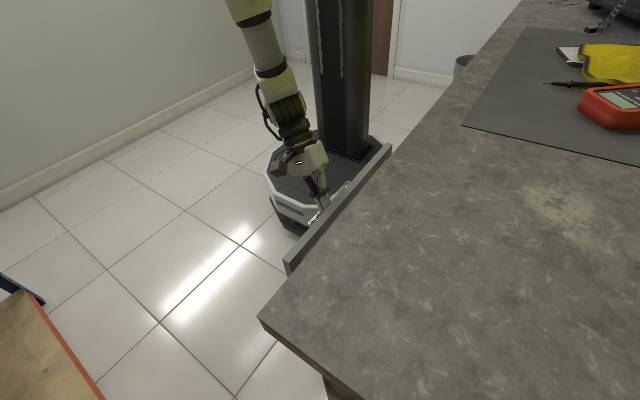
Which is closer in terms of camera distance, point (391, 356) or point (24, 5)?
point (391, 356)

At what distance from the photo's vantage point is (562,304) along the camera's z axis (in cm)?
24.5

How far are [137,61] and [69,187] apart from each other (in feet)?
2.863

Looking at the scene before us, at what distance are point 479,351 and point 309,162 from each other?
410 mm

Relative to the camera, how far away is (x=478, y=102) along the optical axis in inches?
19.43

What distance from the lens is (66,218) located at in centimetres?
147.3

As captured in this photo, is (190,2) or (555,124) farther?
(190,2)

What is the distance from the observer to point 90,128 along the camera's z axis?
1.744 metres

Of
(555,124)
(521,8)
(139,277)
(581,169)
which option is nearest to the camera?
(581,169)

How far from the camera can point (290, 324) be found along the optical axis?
0.823ft

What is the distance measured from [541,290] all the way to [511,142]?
0.238 metres

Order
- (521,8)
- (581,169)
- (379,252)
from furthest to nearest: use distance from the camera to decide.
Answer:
(521,8), (581,169), (379,252)

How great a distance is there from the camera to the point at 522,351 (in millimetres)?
222

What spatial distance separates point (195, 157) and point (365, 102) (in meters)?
1.180

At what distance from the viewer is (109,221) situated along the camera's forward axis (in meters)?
1.432

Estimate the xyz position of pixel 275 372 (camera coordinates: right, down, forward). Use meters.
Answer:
(-0.139, 0.540, 0.897)

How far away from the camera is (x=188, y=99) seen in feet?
7.129

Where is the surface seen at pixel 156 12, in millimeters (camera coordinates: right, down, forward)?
(-1031, -1182, 1806)

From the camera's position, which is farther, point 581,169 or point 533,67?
point 533,67

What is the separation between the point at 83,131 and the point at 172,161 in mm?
543

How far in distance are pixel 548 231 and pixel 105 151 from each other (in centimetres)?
226.3

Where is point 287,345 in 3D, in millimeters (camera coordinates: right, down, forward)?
(-29, 131, 257)

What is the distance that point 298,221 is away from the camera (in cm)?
113.1
